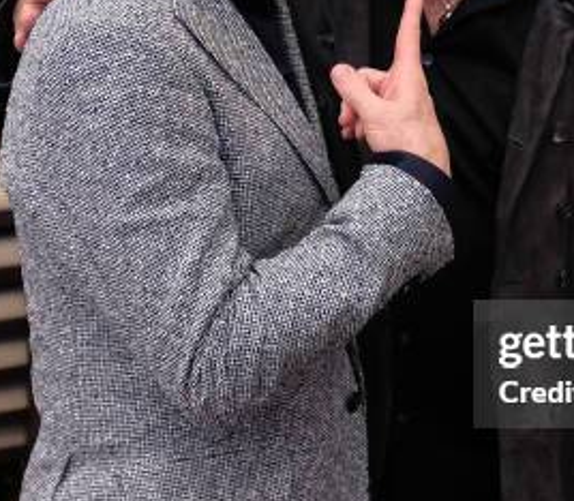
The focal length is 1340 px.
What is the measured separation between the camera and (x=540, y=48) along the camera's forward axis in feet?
4.62

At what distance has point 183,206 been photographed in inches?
39.8

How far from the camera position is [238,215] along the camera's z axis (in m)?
1.09

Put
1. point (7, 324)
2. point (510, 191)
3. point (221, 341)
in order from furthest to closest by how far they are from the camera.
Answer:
point (7, 324)
point (510, 191)
point (221, 341)

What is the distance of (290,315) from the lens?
1.01 meters

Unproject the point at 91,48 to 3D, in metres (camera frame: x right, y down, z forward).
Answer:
(-0.15, -0.16, 1.03)

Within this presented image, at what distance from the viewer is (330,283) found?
40.0 inches

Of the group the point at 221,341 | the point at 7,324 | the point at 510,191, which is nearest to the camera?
the point at 221,341

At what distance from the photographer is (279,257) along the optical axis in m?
1.04

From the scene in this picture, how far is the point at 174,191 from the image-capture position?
1.01m

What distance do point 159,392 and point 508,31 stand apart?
61cm

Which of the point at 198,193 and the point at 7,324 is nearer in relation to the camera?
the point at 198,193

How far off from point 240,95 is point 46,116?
16 cm

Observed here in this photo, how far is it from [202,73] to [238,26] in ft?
0.30

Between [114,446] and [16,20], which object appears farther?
[16,20]

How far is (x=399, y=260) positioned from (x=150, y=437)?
0.83 ft

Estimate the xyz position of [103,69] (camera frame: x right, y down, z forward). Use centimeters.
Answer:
(-14, -14, 102)

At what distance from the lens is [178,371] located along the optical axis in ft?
3.33

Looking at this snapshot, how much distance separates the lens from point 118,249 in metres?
1.02

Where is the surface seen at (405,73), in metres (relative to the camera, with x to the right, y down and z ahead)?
(0.10, -0.15, 1.11)

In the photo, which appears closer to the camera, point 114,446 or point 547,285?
point 114,446

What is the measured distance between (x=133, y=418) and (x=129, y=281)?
0.14 metres

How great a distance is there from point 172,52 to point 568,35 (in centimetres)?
52
